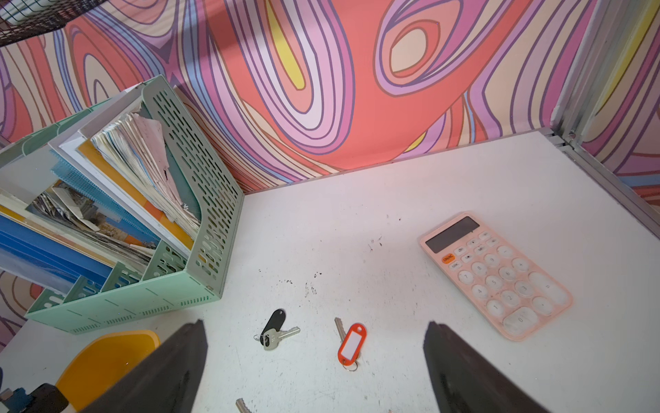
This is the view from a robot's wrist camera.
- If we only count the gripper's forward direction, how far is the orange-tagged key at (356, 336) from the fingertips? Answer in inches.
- 5.2 in.
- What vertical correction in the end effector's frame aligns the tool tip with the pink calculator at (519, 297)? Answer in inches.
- Go 4.6 in down.
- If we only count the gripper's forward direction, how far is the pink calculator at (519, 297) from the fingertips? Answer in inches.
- 5.2 in.
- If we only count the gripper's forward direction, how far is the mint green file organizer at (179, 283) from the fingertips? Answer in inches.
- 8.2 in.
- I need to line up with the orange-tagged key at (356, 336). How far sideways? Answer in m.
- Should be 0.046 m right.
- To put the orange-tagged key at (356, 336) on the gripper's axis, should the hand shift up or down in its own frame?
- It's down in the gripper's frame.
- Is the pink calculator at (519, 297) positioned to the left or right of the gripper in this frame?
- The pink calculator at (519, 297)? right.
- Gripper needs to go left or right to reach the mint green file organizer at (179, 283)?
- The answer is left.
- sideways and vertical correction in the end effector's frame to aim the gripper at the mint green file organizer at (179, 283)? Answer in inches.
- You'd move 8.6 in left and 6.9 in down.
